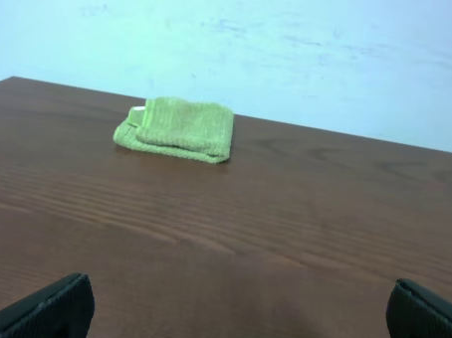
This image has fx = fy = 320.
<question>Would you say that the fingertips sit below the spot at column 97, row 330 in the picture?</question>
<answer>Nope.</answer>
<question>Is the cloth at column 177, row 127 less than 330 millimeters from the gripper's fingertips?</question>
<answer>Nope.</answer>
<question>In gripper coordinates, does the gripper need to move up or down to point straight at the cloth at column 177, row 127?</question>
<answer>Down.</answer>
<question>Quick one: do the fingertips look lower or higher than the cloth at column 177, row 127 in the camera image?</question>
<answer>Lower.</answer>
